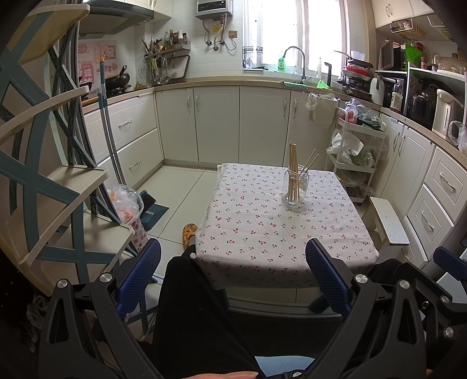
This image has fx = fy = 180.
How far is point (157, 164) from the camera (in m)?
1.60
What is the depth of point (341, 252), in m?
0.40
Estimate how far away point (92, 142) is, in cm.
81.9
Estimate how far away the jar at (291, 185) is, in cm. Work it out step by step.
True size ~ 8.3 cm
Endpoints: (282, 184), (307, 188)
Apparent size = sqrt((307 - 282)**2 + (188 - 184)**2) = 25 px
Depth = focal length * true size / apparent size = 180 * 8.3 / 25 = 59.8 cm
